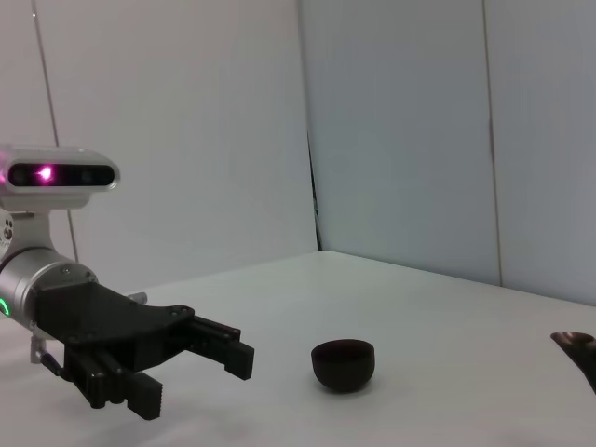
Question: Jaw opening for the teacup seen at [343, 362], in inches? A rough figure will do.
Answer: 2 inches.

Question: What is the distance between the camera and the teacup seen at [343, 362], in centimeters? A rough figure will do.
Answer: 43 centimeters.

